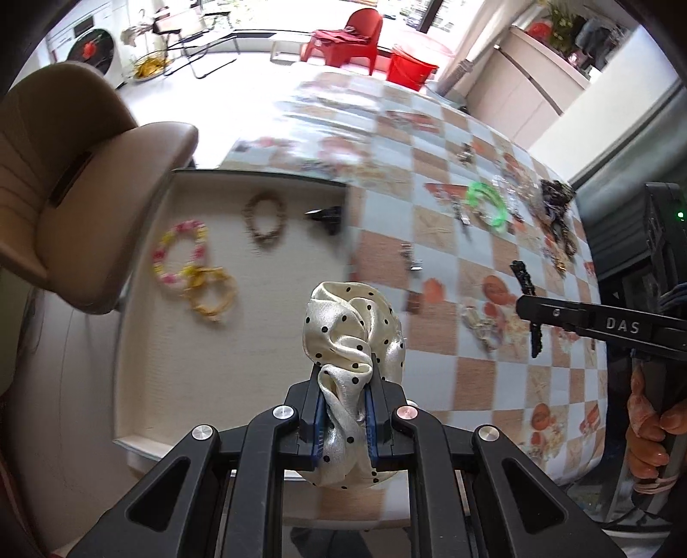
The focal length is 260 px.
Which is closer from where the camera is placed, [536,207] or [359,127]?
[359,127]

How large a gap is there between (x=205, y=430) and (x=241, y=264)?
21.1cm

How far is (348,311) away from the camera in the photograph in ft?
0.38

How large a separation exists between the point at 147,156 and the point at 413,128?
56.0cm

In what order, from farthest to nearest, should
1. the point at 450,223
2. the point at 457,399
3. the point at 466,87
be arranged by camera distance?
the point at 466,87, the point at 450,223, the point at 457,399

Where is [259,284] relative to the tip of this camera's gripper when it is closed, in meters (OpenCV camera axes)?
(-0.085, -0.044, 0.119)

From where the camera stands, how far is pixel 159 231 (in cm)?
23.1

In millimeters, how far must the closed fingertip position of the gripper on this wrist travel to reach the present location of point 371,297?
35

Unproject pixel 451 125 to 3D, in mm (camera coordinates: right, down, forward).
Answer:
(213, -340, 428)

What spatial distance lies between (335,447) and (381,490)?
0.626 feet

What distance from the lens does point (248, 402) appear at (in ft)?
0.70

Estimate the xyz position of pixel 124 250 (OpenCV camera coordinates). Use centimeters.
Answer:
(-40.1, -7.8, 35.1)

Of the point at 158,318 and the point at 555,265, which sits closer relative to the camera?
the point at 158,318

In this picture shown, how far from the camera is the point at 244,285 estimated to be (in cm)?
24.5

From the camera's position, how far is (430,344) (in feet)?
0.91

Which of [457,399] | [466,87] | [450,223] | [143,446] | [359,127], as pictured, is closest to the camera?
[143,446]

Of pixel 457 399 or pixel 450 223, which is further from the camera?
pixel 450 223

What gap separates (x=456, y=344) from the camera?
11.13 inches

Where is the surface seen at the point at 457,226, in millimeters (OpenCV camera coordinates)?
(156, -94, 342)

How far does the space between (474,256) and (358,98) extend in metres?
0.35

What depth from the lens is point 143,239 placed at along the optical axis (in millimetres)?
205

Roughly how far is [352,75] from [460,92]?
5.329 ft

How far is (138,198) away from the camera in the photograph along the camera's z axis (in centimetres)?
37.3

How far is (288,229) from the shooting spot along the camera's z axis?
0.904 feet

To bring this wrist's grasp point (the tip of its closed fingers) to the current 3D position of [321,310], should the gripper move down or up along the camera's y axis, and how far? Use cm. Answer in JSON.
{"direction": "up", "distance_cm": 2.7}

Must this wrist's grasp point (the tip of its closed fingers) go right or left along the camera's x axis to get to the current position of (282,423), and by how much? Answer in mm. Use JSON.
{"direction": "left", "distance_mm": 19}

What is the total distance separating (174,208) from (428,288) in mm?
313
